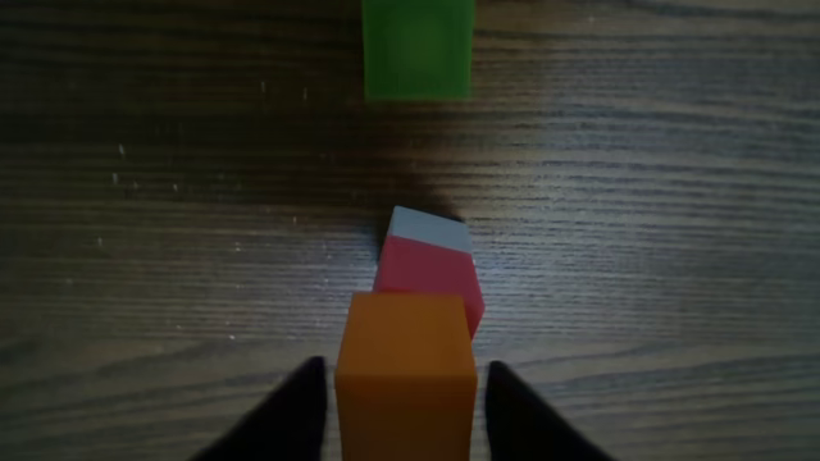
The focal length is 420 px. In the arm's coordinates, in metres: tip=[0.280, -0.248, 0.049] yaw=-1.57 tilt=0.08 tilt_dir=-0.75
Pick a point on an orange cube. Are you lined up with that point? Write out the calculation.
Orange cube: pixel (405, 370)
Where the gripper would land: (401, 385)
Gap right in the picture ≈ 0.001 m
Gap up in the picture ≈ 0.017 m
Picture right, in the arm's axes = (cos(yaw), sin(yaw)) = (cos(-1.57), sin(-1.57)) = (0.001, -1.000)
Picture up, in the arm's axes = (-sin(yaw), cos(yaw)) = (1.000, 0.001)
Move = gap right * picture right + gap up * picture up = 0.001 * (0.001, -1.000) + 0.017 * (1.000, 0.001) = (0.017, -0.001) m
Goal = tip + move = (0.280, -0.248) + (0.017, -0.001) = (0.297, -0.249) m
Distance to move = sqrt(0.017^2 + (-0.001)^2) = 0.017 m
Lined up (within 0.02 m)? 0.017 < 0.02, so yes
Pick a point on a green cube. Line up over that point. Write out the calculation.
Green cube: pixel (417, 31)
Where the gripper would land: (401, 385)
Gap right in the picture ≈ 0.004 m
Gap up in the picture ≈ 0.076 m
Picture right, in the arm's axes = (cos(yaw), sin(yaw)) = (cos(-1.57), sin(-1.57)) = (0.001, -1.000)
Picture up, in the arm's axes = (-sin(yaw), cos(yaw)) = (1.000, 0.001)
Move = gap right * picture right + gap up * picture up = 0.004 * (0.001, -1.000) + 0.076 * (1.000, 0.001) = (0.076, -0.004) m
Goal = tip + move = (0.280, -0.248) + (0.076, -0.004) = (0.356, -0.252) m
Distance to move = sqrt(0.076^2 + (-0.004)^2) = 0.076 m
Already lined up (within 0.02 m)? 0.076 >= 0.02, so no
